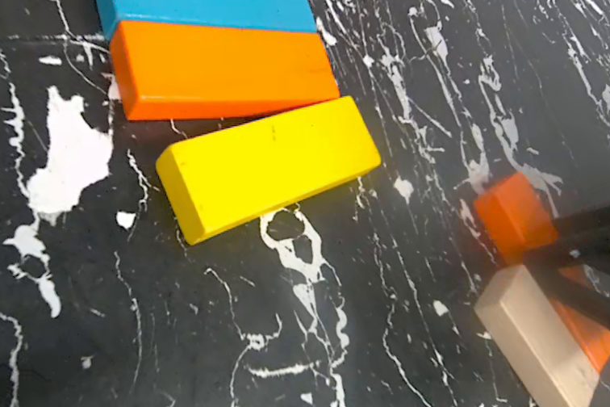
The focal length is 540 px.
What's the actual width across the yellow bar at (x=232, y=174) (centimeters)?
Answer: For the yellow bar at (x=232, y=174), the width is 3.0 centimeters.
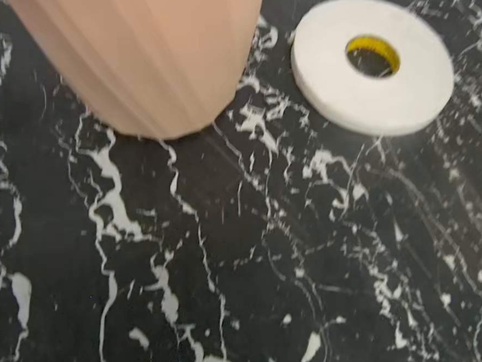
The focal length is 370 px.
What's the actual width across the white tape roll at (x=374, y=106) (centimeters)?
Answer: For the white tape roll at (x=374, y=106), the width is 11.7 centimeters.
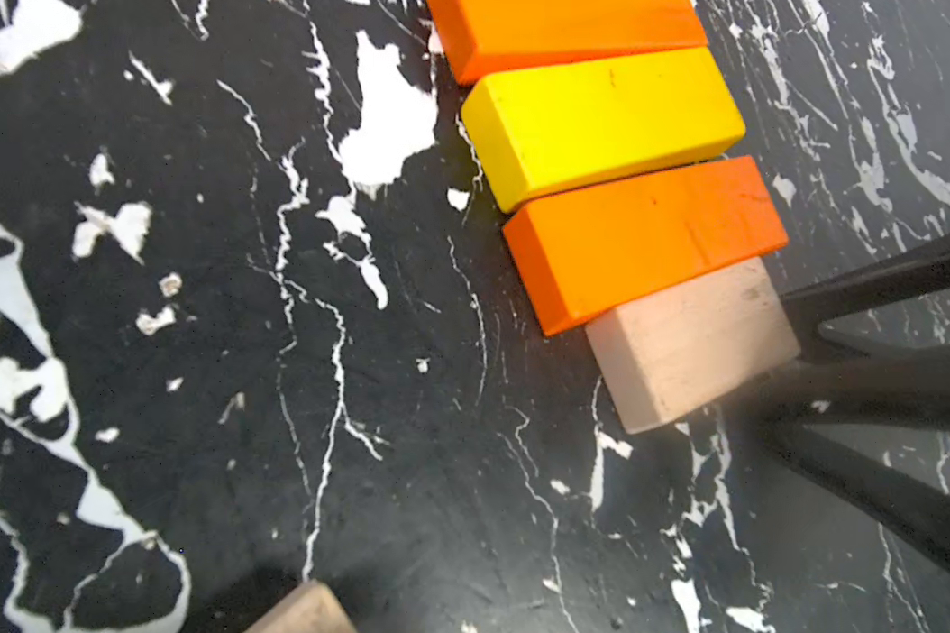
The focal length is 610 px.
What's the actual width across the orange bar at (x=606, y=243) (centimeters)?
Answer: For the orange bar at (x=606, y=243), the width is 2.9 centimeters.
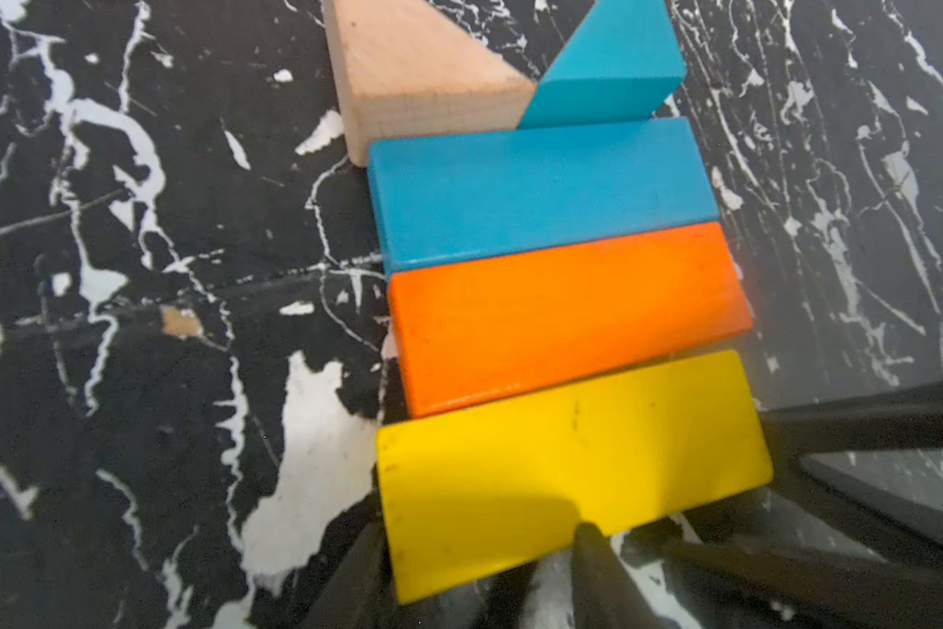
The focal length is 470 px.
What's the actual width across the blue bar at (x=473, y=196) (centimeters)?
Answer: For the blue bar at (x=473, y=196), the width is 2.4 centimeters.
